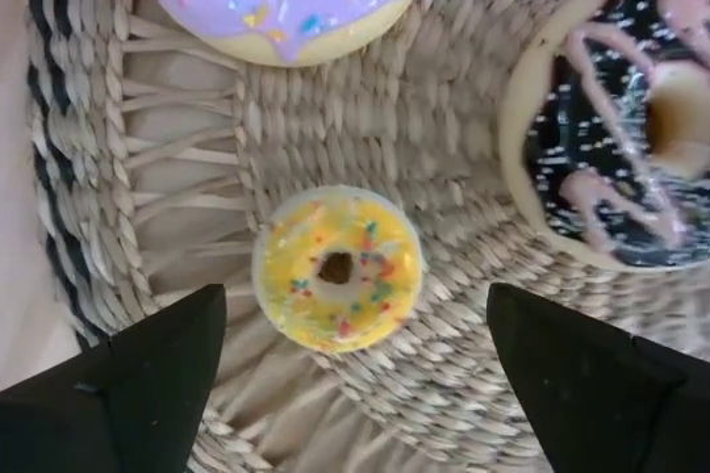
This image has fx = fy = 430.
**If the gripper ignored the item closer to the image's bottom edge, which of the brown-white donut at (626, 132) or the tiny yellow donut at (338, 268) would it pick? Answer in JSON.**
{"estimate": "the brown-white donut"}

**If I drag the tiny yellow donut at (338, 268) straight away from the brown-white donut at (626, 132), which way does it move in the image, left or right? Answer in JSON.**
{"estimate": "left"}

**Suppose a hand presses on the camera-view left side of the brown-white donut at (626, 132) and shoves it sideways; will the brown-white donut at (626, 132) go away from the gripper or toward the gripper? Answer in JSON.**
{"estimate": "away from the gripper"}

